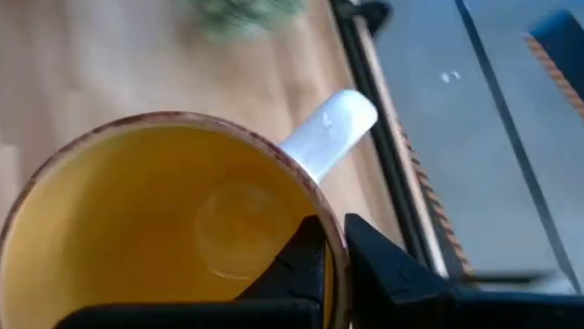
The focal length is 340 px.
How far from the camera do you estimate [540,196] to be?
62.30 inches

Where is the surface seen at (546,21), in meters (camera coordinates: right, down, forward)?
(1.488, -0.836, 1.971)

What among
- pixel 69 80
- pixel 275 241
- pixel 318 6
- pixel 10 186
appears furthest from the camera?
pixel 318 6

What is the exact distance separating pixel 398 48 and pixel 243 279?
5.468ft

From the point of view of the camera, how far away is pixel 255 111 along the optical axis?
1.277 feet

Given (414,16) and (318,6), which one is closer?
(318,6)

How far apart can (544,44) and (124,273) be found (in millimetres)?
2432

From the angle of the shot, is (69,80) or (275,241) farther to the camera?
(69,80)

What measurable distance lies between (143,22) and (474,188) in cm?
149.8

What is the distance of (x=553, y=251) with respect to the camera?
1.514 meters

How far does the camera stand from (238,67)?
0.399m

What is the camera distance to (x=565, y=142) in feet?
5.689

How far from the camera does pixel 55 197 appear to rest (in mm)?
102

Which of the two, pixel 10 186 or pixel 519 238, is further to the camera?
pixel 519 238

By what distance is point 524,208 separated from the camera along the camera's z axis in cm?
153.8

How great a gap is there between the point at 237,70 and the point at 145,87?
0.332 feet

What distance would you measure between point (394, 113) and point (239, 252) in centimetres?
33.5

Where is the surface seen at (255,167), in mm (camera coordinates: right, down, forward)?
(-14, 1, 133)

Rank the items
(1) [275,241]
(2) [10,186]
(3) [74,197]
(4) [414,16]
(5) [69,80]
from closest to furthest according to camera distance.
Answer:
(3) [74,197] → (1) [275,241] → (2) [10,186] → (5) [69,80] → (4) [414,16]

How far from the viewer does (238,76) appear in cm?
39.6

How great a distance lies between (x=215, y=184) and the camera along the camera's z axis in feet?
0.463

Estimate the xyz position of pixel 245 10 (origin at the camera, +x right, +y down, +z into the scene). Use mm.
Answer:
(-41, -139, 312)

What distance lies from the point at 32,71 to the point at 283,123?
0.831 ft
